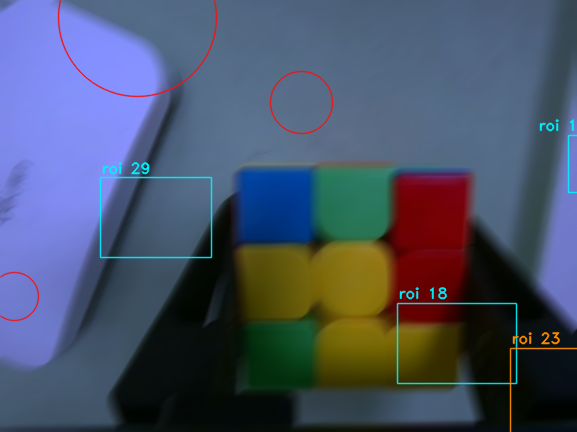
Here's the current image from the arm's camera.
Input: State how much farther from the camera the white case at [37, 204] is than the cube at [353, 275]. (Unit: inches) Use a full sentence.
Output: The camera's distance to the white case at [37, 204] is greater than its distance to the cube at [353, 275] by 1.5 inches.
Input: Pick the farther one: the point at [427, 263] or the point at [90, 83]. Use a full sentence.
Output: Of the two, the point at [427, 263] and the point at [90, 83], the farther is the point at [90, 83].
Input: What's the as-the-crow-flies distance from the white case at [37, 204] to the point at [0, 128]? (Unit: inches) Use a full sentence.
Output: The distance separating the white case at [37, 204] and the point at [0, 128] is roughly 1.1 inches.
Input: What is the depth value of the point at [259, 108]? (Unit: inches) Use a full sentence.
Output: Looking through the camera, the point at [259, 108] is about 6.1 inches away.
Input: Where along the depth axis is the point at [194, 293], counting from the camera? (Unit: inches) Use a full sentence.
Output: Relative to the camera, the point at [194, 293] sits at a depth of 3.7 inches.
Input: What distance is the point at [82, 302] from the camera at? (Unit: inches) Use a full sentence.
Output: Looking through the camera, the point at [82, 302] is about 5.9 inches away.
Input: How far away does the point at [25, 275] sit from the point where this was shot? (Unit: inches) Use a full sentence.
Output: The distance from the camera to the point at [25, 275] is 5.6 inches.
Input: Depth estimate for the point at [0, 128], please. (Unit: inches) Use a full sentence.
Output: From where the picture was taken, the point at [0, 128] is about 5.4 inches away.
